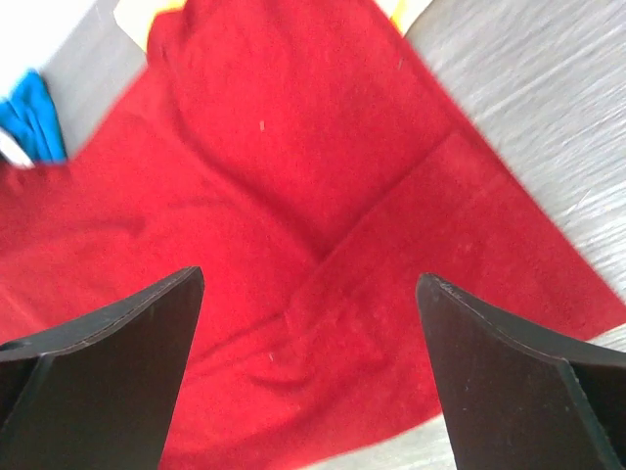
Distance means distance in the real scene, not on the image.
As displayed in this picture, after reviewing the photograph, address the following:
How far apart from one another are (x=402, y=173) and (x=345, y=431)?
0.589ft

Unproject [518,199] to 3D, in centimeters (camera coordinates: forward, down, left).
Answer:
(21.4, -2.0, -11.5)

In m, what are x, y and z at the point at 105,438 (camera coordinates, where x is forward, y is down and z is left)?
(0.083, 0.044, 0.046)

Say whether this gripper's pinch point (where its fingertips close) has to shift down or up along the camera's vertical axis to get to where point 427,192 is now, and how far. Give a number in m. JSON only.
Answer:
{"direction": "up", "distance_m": 0.044}

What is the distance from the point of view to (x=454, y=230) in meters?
0.231

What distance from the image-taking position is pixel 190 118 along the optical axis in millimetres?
315

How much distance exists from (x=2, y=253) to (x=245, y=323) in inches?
10.53

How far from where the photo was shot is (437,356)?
124 mm

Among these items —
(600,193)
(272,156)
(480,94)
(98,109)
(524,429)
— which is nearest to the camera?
(524,429)

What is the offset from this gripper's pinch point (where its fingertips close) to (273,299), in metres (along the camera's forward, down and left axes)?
(0.140, 0.031, 0.028)

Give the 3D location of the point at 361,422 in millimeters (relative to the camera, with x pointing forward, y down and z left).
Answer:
(259, 128, -32)

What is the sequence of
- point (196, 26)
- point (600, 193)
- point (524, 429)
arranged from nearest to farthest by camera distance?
point (524, 429), point (600, 193), point (196, 26)

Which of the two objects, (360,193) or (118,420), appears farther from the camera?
(360,193)

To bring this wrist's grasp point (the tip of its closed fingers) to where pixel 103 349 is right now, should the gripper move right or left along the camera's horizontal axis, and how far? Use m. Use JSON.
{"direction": "left", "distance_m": 0.042}

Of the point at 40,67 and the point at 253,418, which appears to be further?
the point at 40,67

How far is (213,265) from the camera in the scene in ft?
1.030

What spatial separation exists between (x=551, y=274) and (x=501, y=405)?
0.508 feet

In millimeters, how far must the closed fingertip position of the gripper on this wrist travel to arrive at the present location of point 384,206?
117

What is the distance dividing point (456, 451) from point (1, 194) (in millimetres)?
451

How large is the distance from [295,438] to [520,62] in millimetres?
289

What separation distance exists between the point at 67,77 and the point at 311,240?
1.103ft

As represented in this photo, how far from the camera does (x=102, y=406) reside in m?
0.081

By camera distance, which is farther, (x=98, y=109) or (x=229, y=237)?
(x=98, y=109)

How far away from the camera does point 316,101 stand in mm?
262

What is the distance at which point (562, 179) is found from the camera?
0.206 m

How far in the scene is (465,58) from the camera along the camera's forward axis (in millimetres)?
228

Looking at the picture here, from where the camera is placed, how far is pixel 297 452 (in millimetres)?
282
